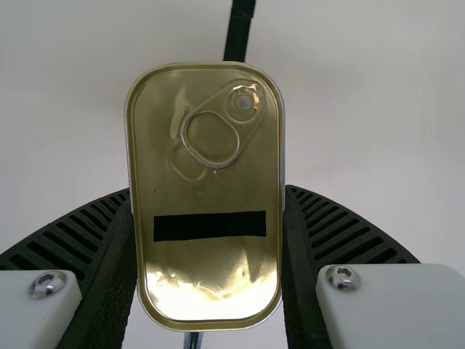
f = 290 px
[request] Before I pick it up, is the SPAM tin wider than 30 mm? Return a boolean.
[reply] true
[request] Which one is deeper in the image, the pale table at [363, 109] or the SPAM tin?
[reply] the pale table
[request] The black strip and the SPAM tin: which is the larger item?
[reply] the SPAM tin
